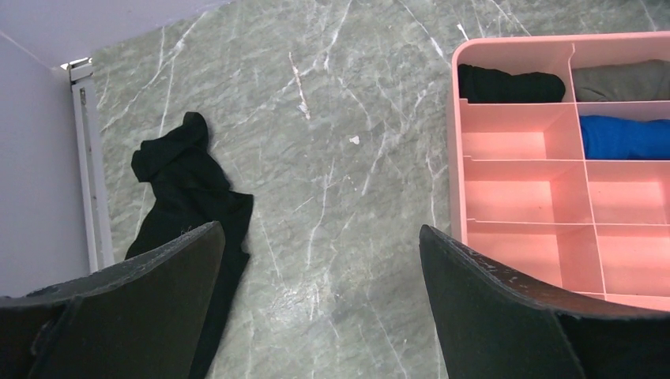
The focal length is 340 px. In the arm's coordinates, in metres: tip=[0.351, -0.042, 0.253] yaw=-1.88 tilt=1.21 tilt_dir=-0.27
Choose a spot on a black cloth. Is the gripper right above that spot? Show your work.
Black cloth: at (173, 162)
Spot straight below the gripper: (352, 275)
Error right in the picture: about -0.212 m
Error up in the picture: about 0.129 m
Picture right, in the arm's axes = (cos(yaw), sin(yaw)) = (cos(-1.88), sin(-1.88)) = (-0.304, -0.953)
Picture up, in the arm's axes = (-sin(yaw), cos(yaw)) = (0.953, -0.304)
Move = error right * picture right + error up * picture up = -0.212 * (-0.304, -0.953) + 0.129 * (0.953, -0.304) = (0.187, 0.163) m
Goal = tip + move = (0.351, -0.042) + (0.187, 0.163) = (0.538, 0.121) m
Distance to move = sqrt(0.187^2 + 0.163^2) = 0.248 m
Lined up (within 0.02 m)? 0.248 >= 0.02, so no
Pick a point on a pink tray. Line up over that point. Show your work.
Pink tray: at (564, 215)
Spot straight below the gripper: (352, 275)
Error right in the picture: about 0.218 m
Error up in the picture: about 0.058 m
Picture right, in the arm's axes = (cos(yaw), sin(yaw)) = (cos(-1.88), sin(-1.88)) = (-0.304, -0.953)
Picture up, in the arm's axes = (-sin(yaw), cos(yaw)) = (0.953, -0.304)
Move = error right * picture right + error up * picture up = 0.218 * (-0.304, -0.953) + 0.058 * (0.953, -0.304) = (-0.011, -0.225) m
Goal = tip + move = (0.351, -0.042) + (-0.011, -0.225) = (0.340, -0.267) m
Distance to move = sqrt((-0.011)^2 + (-0.225)^2) = 0.225 m
Lined up before moving (within 0.02 m)? 0.225 >= 0.02, so no
